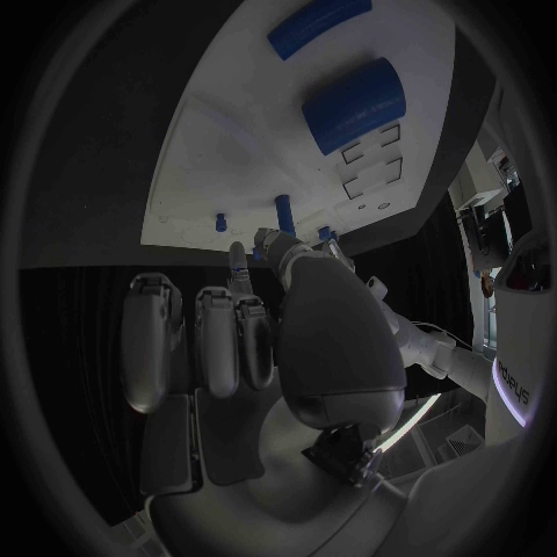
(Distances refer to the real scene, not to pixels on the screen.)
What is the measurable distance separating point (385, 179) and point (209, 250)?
0.317 metres

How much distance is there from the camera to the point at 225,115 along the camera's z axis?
82mm

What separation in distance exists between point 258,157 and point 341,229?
280 millimetres

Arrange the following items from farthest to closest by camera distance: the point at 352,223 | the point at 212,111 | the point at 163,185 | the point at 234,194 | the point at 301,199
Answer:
the point at 352,223
the point at 301,199
the point at 234,194
the point at 163,185
the point at 212,111

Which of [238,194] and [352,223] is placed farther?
[352,223]

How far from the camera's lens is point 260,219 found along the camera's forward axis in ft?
0.698

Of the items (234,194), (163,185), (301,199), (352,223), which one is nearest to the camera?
(163,185)

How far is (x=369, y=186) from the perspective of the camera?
15.6 centimetres

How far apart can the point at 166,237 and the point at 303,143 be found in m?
0.218

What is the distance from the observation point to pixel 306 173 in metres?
0.155

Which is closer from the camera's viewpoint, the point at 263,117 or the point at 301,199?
the point at 263,117

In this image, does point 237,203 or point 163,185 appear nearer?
point 163,185

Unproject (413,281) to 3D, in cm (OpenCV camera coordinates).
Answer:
(137.5, 2.9, 118.7)

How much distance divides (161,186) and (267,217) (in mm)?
136

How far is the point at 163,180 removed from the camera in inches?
3.91

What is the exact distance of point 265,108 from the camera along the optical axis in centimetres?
8.4

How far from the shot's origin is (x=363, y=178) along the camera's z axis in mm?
141

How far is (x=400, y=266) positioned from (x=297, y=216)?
162.9 cm

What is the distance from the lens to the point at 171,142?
75 millimetres

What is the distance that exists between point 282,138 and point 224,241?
20.4 centimetres

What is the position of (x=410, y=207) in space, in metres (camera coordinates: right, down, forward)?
(0.304, -0.127, 0.259)

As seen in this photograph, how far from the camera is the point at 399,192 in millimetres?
192

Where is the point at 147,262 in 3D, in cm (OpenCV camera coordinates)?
(-28.0, -2.6, 28.1)
